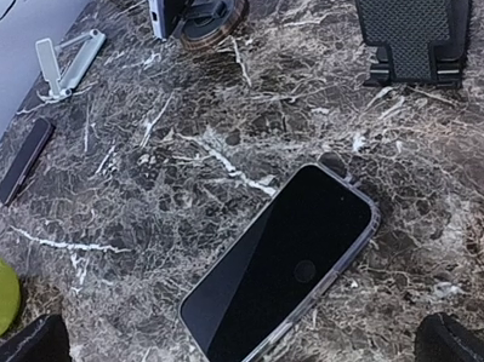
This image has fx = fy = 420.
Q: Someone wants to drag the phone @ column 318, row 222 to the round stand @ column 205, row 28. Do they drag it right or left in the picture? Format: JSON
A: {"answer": "left"}
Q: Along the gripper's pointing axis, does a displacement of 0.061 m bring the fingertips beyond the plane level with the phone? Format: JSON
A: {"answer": false}
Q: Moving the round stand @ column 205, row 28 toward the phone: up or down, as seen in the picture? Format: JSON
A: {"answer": "down"}
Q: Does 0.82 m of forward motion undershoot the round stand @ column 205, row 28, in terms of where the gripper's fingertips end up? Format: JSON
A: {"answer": false}
